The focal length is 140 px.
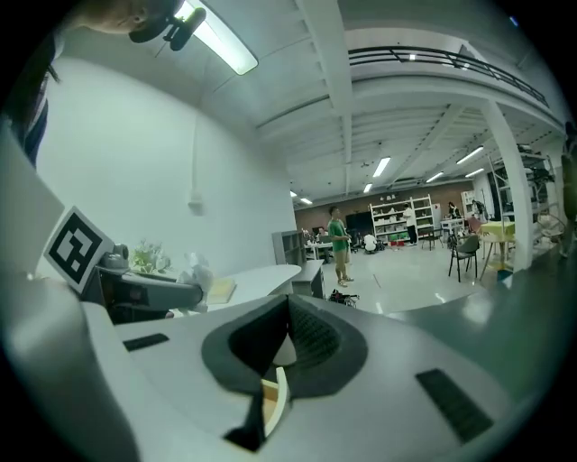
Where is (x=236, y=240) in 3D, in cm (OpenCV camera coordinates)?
(-45.1, 10.2, 115.2)

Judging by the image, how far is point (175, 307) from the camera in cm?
11.3

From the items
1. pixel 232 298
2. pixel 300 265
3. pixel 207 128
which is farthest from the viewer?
pixel 300 265

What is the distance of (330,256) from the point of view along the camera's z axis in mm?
5017

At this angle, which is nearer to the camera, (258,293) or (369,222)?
(258,293)

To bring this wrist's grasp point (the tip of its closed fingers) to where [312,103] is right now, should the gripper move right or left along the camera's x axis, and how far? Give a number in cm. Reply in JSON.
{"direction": "right", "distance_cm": 32.2}

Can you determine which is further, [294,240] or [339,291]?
[339,291]

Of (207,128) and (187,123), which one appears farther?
(207,128)

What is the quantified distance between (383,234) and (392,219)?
2.285 ft

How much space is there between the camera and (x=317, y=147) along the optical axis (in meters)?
2.476

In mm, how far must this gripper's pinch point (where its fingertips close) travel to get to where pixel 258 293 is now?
552

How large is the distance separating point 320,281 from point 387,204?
15.173ft

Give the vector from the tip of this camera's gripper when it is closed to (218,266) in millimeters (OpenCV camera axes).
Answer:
(-509, 228, 824)

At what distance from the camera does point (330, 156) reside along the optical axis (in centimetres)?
283.9

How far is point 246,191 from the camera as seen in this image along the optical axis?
4.529 ft

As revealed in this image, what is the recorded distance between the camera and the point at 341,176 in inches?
160.33

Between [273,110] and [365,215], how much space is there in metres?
5.023

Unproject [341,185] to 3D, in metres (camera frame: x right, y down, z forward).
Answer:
(2.025, -1.653, 4.844)

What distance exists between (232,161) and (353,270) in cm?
365.4

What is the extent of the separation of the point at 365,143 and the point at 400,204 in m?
3.801

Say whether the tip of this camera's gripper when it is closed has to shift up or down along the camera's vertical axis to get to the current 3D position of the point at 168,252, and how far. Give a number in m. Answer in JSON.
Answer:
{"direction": "down", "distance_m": 0.079}

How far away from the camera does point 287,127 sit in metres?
1.564

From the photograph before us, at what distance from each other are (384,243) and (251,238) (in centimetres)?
576.1

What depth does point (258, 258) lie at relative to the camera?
1.396m

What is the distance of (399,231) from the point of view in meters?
4.656

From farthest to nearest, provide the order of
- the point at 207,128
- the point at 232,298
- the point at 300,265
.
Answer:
the point at 300,265, the point at 207,128, the point at 232,298

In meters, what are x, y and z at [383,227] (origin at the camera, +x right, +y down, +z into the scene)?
(3.954, -0.044, 4.949)
